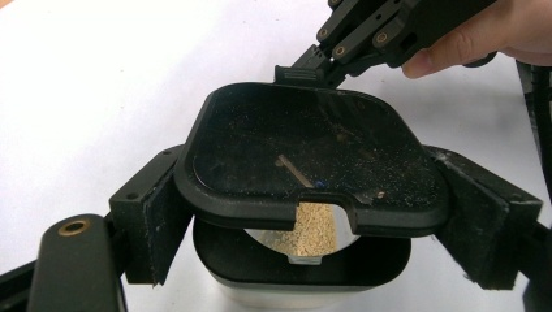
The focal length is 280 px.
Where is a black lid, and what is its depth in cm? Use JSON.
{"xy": [290, 146], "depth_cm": 8.2}
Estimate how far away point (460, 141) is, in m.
0.227
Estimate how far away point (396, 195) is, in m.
0.073
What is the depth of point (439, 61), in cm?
14.7
